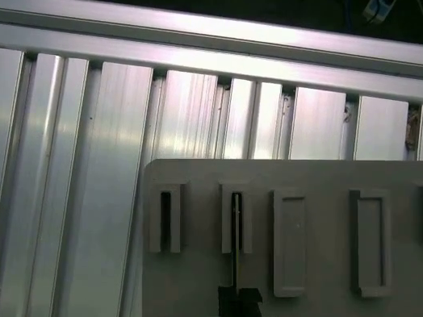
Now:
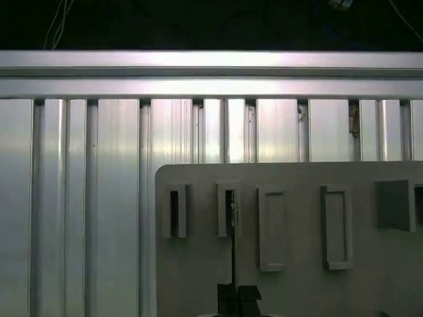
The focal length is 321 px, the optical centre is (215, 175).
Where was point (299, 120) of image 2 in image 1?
[344, 120]
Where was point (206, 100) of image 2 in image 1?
[234, 80]
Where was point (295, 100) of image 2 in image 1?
[343, 94]
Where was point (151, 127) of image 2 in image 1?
[163, 105]
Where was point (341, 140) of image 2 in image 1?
[393, 151]
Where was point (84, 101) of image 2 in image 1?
[85, 62]
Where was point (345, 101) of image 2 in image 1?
[405, 103]
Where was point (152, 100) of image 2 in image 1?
[169, 71]
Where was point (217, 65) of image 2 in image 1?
[253, 40]
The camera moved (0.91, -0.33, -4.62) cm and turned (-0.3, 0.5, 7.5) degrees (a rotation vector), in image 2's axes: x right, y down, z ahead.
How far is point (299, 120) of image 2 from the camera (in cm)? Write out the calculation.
Match in image 1: (344, 120)
Lens distortion: small
Corrected for the turn = (344, 120) rotated by (0.3, -0.5, -7.5) degrees = (333, 102)
Shift in x = 333 - 299 = 34 px
Pixels from centre = 333 - 215 = 118 px
Depth = (focal length × move right - pixels from centre × move ahead) / shift = (321 × 0.91 - 118 × (-4.62)) / 34 = (292.11 - (-545.16)) / 34 = 837.27 / 34 = 24.6 cm
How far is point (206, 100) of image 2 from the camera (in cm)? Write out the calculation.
Match in image 1: (234, 80)
Lens distortion: small
Corrected for the turn = (234, 80) rotated by (0.3, -0.5, -7.5) degrees = (219, 77)
Shift in y = 77 - 100 = -23 px
Pixels from centre = 77 - 175 = -98 px
Depth = (focal length × move down - pixels from centre × move ahead) / shift = (321 × (-0.33) - (-98) × (-4.62)) / (-23) = (-105.93 - 452.76) / (-23) = -558.69 / (-23) = 24.3 cm
